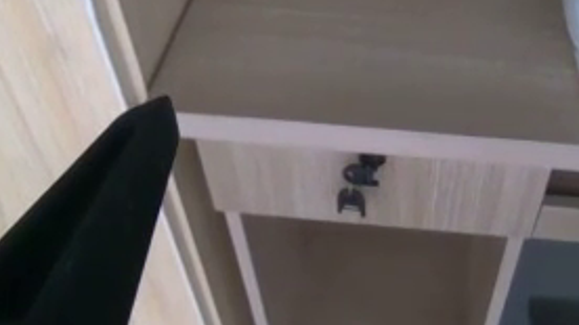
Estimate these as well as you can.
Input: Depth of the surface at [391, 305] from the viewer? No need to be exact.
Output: 1016mm.
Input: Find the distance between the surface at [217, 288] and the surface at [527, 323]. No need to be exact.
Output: 578mm.
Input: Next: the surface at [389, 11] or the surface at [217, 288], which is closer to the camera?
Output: The surface at [389, 11].
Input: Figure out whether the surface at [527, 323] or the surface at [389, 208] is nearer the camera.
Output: The surface at [389, 208].
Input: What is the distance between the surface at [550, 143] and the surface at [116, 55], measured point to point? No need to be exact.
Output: 322mm.
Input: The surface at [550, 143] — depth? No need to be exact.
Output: 491mm.
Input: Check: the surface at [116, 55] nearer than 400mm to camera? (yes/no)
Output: No.
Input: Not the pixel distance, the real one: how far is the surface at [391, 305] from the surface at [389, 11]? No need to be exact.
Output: 550mm.
